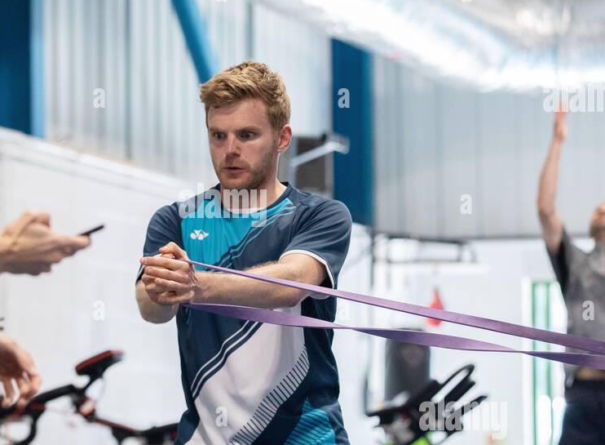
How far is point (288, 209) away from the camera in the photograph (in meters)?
2.36

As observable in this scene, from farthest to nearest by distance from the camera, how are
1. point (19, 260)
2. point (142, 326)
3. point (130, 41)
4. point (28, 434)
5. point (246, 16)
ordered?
point (246, 16) > point (130, 41) > point (142, 326) > point (28, 434) > point (19, 260)

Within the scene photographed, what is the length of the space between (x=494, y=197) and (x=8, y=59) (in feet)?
16.2

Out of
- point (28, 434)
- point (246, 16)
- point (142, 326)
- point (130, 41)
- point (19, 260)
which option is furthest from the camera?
point (246, 16)

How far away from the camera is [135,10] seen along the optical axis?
7.94 meters

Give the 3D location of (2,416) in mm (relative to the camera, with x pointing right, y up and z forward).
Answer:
(-1250, -805, 4922)

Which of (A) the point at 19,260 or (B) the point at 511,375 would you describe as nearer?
(A) the point at 19,260

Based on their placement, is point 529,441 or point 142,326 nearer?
point 142,326

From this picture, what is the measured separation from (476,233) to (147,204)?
4066 mm

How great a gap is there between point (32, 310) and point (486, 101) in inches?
219

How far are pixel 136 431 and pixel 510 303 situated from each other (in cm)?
462

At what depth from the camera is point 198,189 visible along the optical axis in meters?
6.96

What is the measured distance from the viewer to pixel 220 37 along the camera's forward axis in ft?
29.3

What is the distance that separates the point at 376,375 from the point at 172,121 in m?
2.45

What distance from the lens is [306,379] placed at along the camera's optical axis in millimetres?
2233

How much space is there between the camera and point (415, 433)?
6.56 m

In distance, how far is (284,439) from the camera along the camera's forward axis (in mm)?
2193

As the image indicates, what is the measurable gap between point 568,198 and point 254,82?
790cm

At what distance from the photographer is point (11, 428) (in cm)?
571

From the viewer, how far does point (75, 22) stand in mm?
7216

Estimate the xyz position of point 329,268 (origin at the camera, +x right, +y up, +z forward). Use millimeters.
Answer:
(51, -86, 2255)

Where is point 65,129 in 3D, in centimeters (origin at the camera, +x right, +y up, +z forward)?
(-139, 55, 698)

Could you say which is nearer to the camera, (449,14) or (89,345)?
(89,345)
